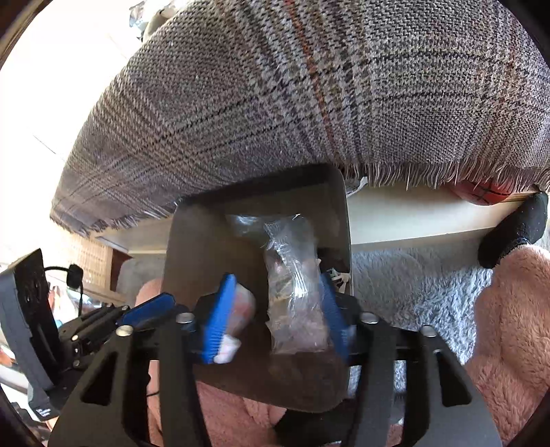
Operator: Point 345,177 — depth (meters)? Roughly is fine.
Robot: 0.16m.
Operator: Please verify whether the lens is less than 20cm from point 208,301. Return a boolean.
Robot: True
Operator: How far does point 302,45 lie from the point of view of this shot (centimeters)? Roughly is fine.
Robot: 6cm.
